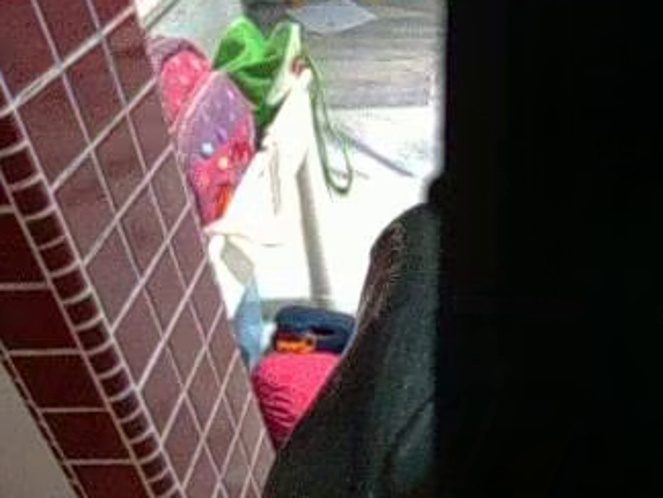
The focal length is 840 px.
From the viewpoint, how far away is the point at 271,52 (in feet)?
3.33

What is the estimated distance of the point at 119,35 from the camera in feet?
1.89

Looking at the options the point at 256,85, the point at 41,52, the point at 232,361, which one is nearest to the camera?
the point at 41,52

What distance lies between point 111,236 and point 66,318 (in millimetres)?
59

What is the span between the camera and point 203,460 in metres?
0.66

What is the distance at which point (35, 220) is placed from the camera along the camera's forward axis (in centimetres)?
49.2

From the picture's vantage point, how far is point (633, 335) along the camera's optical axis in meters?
0.05

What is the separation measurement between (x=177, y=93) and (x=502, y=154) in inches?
32.58

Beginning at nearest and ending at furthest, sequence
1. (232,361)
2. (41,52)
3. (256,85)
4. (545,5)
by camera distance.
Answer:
(545,5) < (41,52) < (232,361) < (256,85)

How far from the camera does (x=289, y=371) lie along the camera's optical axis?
1.09 meters

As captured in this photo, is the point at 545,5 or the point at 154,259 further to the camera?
the point at 154,259

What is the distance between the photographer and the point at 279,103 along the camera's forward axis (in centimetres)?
101.5

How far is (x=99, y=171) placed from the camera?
0.54m

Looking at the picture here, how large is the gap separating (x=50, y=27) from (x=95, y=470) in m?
0.30

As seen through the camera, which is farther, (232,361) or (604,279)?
(232,361)

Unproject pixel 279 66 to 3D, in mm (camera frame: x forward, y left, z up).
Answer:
(1010, 61, 218)

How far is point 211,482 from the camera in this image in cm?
67.3

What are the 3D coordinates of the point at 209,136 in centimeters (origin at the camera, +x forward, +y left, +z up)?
(85.8, 11.9, 11.3)

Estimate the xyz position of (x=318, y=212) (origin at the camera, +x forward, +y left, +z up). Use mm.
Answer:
(1148, 16, 51)

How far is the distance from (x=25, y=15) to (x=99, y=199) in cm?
11.6

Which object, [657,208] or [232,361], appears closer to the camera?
[657,208]

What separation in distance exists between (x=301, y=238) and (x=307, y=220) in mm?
37

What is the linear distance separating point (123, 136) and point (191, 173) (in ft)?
0.81
